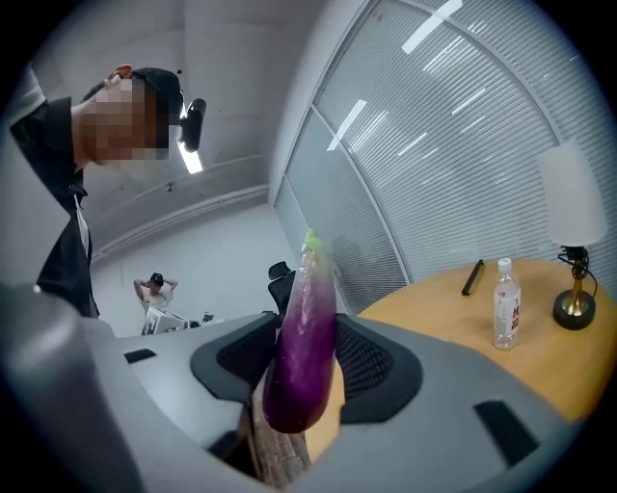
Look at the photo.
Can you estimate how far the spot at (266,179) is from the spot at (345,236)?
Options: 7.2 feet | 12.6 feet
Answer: 7.2 feet
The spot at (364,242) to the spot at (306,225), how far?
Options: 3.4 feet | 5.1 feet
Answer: 3.4 feet
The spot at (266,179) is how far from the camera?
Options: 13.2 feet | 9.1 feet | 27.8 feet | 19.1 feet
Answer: 9.1 feet
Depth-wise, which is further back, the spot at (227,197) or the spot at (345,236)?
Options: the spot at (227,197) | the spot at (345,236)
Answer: the spot at (227,197)
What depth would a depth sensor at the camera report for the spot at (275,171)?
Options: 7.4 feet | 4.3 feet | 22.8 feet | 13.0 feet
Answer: 7.4 feet
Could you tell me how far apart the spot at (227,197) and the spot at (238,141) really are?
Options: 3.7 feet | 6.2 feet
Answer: 3.7 feet
